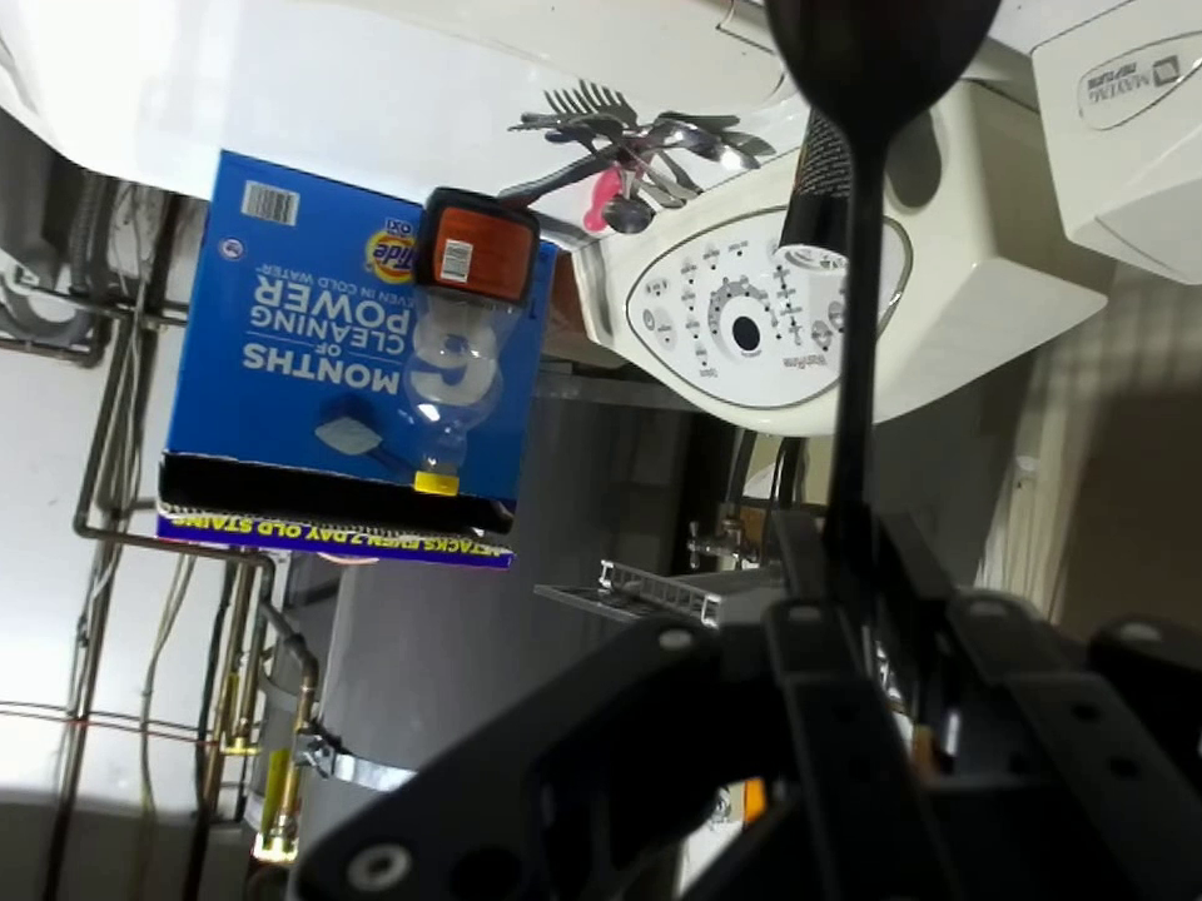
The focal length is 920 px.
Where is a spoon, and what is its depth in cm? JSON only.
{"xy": [877, 54], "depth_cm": 16.0}
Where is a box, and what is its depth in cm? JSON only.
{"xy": [309, 433], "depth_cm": 76.7}
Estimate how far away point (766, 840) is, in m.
0.088
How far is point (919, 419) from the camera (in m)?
1.030
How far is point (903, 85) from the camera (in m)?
0.162
